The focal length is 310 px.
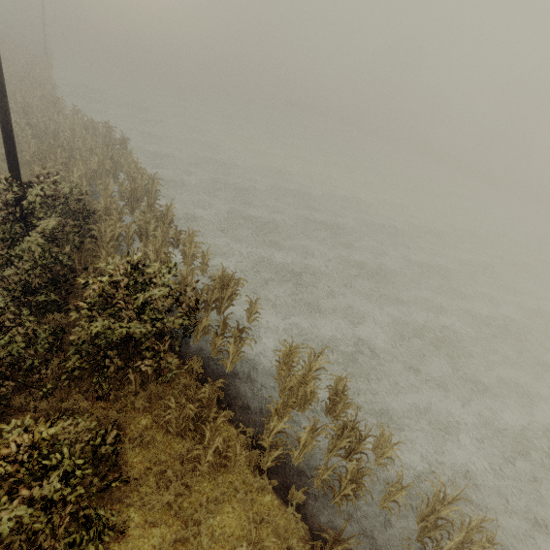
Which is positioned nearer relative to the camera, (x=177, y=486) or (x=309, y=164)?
(x=177, y=486)

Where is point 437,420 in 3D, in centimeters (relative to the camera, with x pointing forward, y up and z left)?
(1030, -487, -547)

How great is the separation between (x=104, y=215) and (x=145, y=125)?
2155 centimetres

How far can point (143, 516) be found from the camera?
6468mm

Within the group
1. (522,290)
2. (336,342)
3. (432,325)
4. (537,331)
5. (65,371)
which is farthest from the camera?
(522,290)

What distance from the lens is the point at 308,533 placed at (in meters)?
6.86

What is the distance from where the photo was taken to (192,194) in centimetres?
1972

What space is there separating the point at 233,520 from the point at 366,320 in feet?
29.9

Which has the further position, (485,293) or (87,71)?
(87,71)

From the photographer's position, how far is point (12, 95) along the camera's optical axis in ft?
70.3

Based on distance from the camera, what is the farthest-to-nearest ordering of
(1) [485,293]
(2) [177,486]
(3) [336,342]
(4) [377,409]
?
(1) [485,293] → (3) [336,342] → (4) [377,409] → (2) [177,486]

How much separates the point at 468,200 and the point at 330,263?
105 ft

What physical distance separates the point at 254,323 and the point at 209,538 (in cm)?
654

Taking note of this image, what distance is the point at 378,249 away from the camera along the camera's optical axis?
19825 mm

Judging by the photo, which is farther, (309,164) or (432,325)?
(309,164)

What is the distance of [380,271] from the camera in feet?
57.8

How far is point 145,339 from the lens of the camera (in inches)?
297
